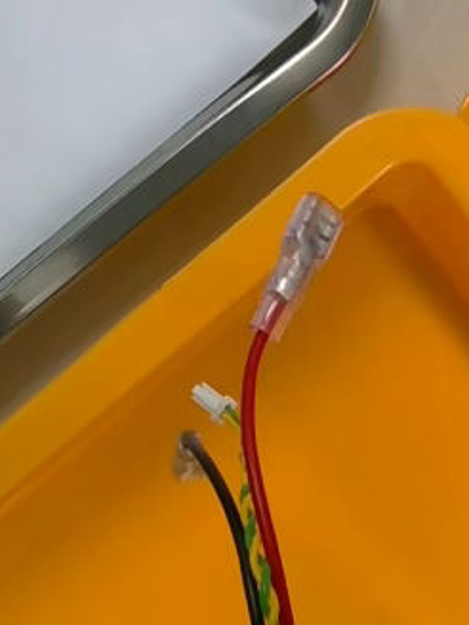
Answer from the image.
**Is it the spot at pixel [408, 580] or the spot at pixel [437, 122] that's closer to the camera? Use a full sentence.**
Of the spot at pixel [437, 122] and the spot at pixel [408, 580], the one nearer the lens is the spot at pixel [437, 122].

**Is it the spot at pixel [252, 223] or the spot at pixel [35, 126] that's closer to the camera? Use a full sentence.**
Of the spot at pixel [35, 126] and the spot at pixel [252, 223], the one nearer the lens is the spot at pixel [252, 223].

**From the camera, how far is the spot at pixel [374, 237] (millimetres)? Use a full sentence.**
Looking through the camera, the spot at pixel [374, 237] is about 274 mm away.

**the depth at the spot at pixel [124, 288] (millimetres)? Use a full sentence.**
The spot at pixel [124, 288] appears at a camera distance of 281 mm.

**Between the spot at pixel [374, 237] and the spot at pixel [124, 288], what's the distance (millimetres)? Use a full sentence.**
The Euclidean distance from the spot at pixel [374, 237] to the spot at pixel [124, 288] measures 92 mm.

